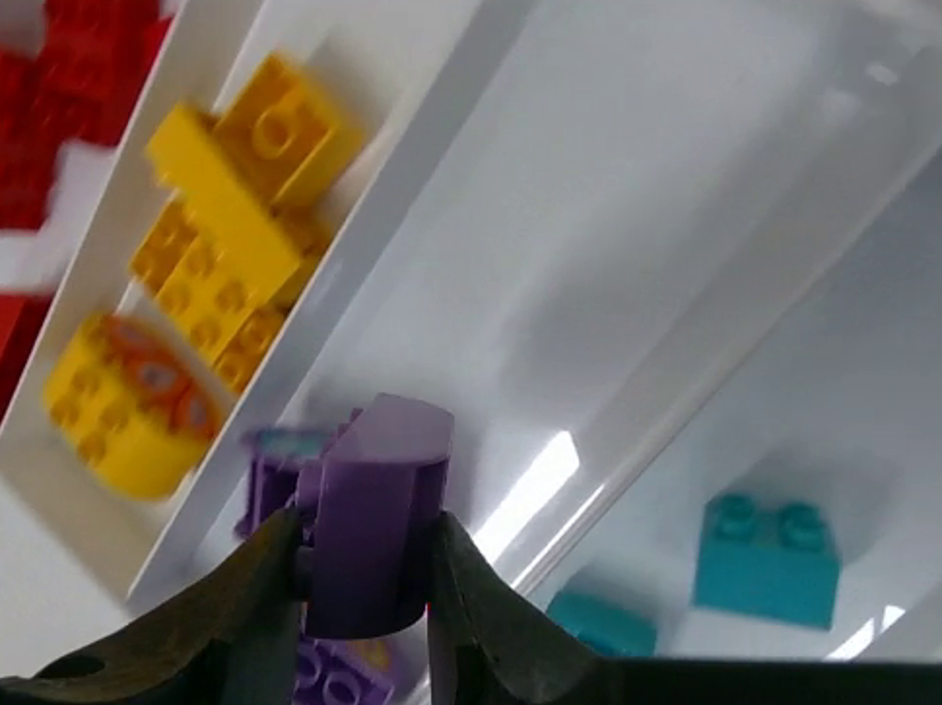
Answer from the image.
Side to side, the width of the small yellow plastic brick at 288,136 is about 37mm.
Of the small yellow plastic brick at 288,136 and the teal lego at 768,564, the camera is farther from the small yellow plastic brick.
